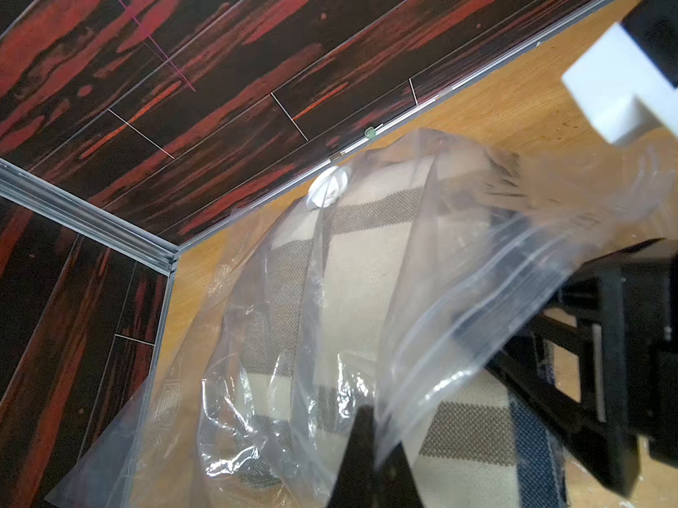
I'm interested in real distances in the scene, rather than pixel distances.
Checking: how far is the spot at (x=606, y=389) from the spot at (x=323, y=133)?
0.552m
distance from camera to the spot at (x=606, y=389)?
0.081m
Can you tell how far the spot at (x=597, y=467) is from the camera?
0.081m
From where this photo was taken, how far away is the spot at (x=358, y=68)?
0.475m
For this image, is the camera closer to the spot at (x=403, y=41) or not, when compared with the spot at (x=323, y=133)? (yes/no)
Yes
The spot at (x=625, y=378) — depth?
0.077m
Checking: how far is the spot at (x=295, y=142) from my camera right now?
0.563m
